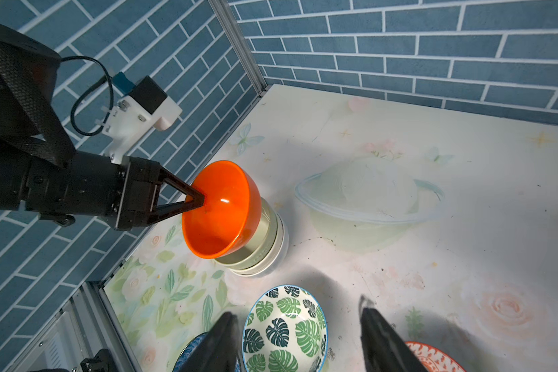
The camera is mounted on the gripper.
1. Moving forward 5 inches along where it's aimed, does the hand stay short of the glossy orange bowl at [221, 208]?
yep
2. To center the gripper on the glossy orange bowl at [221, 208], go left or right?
left
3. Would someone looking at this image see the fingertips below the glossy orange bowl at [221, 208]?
yep
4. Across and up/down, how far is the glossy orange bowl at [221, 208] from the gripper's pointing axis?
left by 4.0 inches; down by 3.0 inches
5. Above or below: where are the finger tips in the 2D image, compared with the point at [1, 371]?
above
